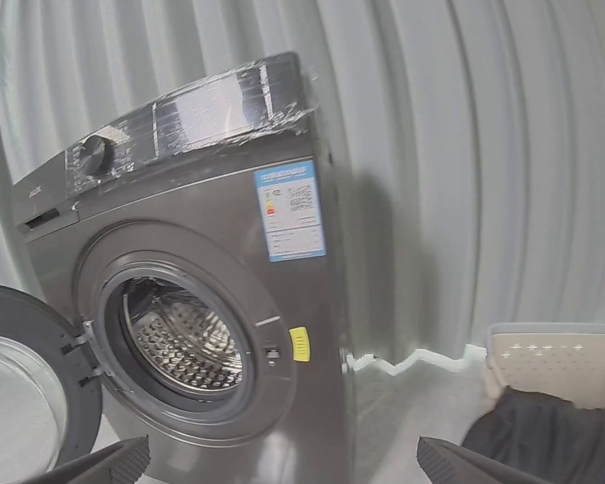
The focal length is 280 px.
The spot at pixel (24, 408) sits 30.6 cm from the camera.
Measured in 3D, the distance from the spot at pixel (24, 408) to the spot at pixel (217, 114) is 58.4 cm.
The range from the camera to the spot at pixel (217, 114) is 31.8 cm.
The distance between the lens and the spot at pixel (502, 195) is 82.0 cm.
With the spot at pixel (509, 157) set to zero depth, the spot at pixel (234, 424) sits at -34.2 cm.
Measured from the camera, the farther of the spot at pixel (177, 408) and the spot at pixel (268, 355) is the spot at pixel (177, 408).
